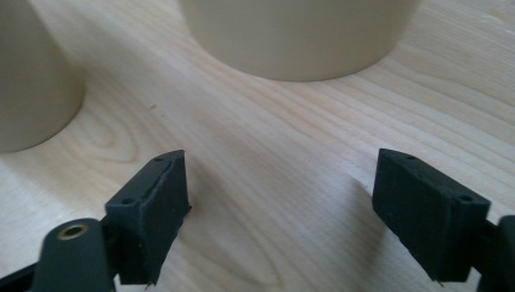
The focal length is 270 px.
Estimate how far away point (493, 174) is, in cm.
10.8
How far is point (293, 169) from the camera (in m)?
0.110
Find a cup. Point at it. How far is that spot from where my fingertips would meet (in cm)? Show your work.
Where the fingertips would meet: at (278, 161), depth ~ 11.2 cm
Cup: at (284, 39), depth ~ 11.1 cm
Ahead = object depth - fingertip depth = 11.1 - 11.2 = -0.1 cm
Right of the fingertips ~ 0.3 cm
Down from the fingertips ~ -5.1 cm
Total distance = sqrt(ahead**2 + right**2 + down**2) = sqrt((-0.1)**2 + 0.3**2 + (-5.1)**2) = 5.1 cm
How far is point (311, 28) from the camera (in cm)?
10.5
